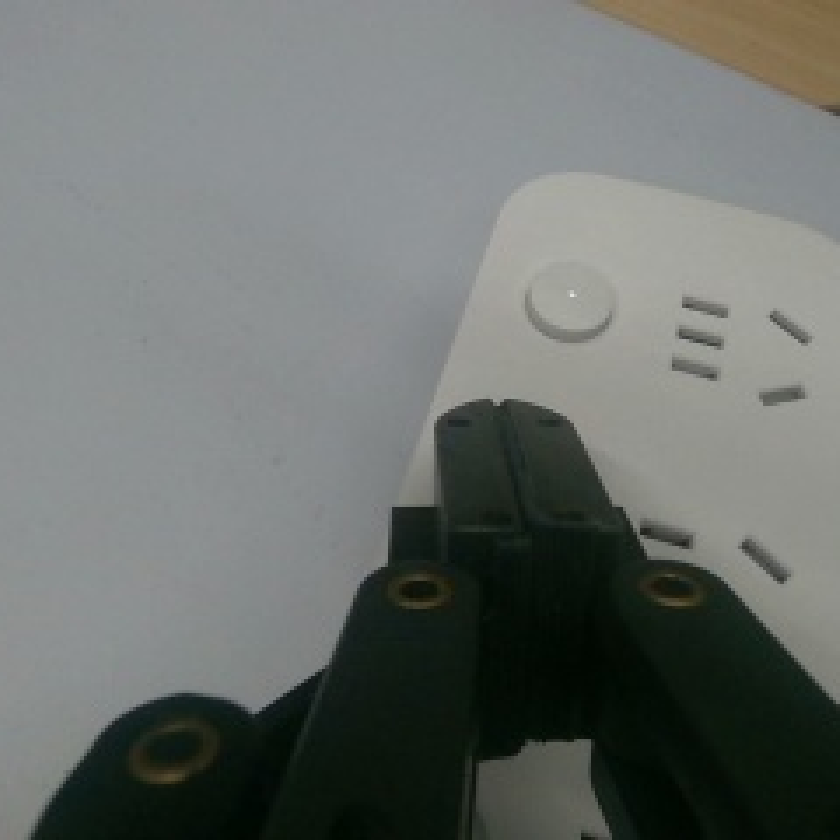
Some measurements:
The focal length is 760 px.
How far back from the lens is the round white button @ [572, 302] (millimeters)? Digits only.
121
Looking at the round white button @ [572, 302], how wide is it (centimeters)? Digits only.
1.4
